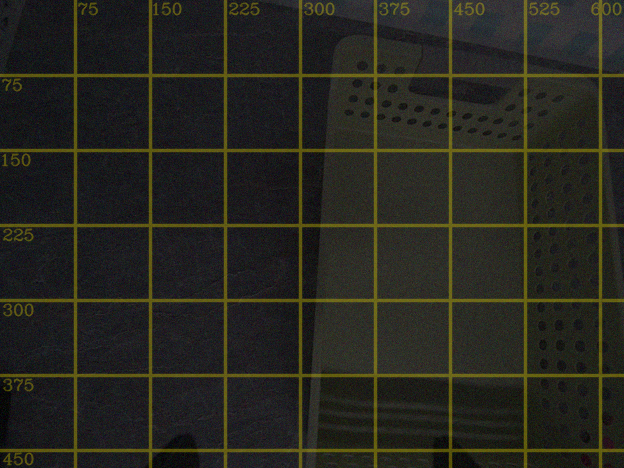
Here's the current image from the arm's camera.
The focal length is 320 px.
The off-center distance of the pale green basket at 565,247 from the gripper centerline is 209 mm to the right.
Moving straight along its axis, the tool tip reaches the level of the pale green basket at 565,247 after 176 mm.
